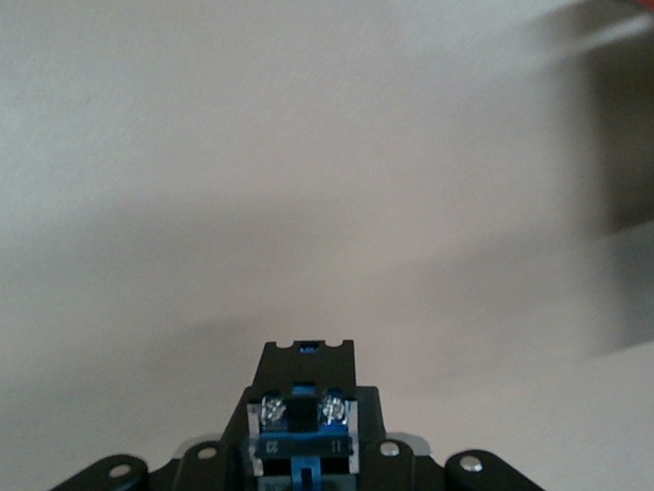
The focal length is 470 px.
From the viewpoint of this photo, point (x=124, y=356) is 25.9 centimeters away.
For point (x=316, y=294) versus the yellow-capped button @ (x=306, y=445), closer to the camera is the yellow-capped button @ (x=306, y=445).
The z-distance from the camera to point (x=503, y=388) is 27.1 centimeters.
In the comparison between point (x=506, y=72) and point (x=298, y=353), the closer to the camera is point (x=298, y=353).
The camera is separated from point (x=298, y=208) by 23.9 centimeters.
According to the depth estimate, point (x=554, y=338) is 26.2 centimeters from the camera.
